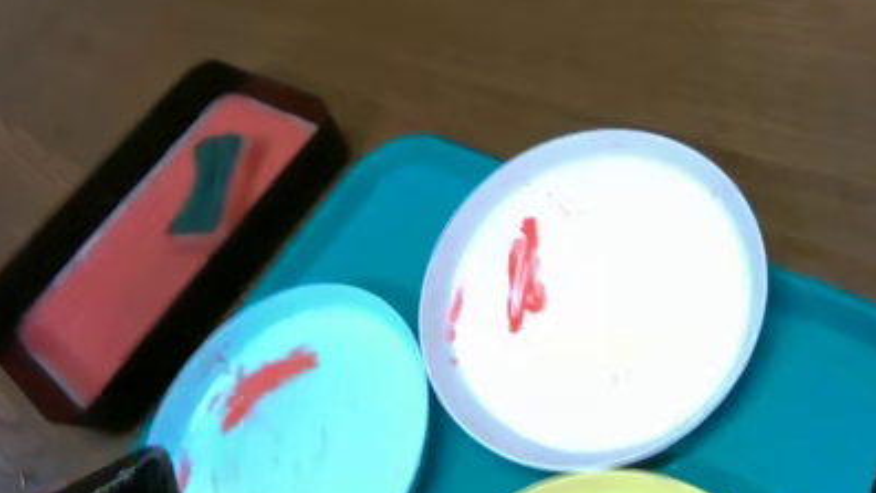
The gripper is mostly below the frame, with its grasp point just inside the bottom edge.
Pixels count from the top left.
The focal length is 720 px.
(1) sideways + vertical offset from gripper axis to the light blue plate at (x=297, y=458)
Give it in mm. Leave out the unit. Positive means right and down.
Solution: -126, 214
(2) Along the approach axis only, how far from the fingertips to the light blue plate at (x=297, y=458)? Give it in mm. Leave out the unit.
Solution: 237
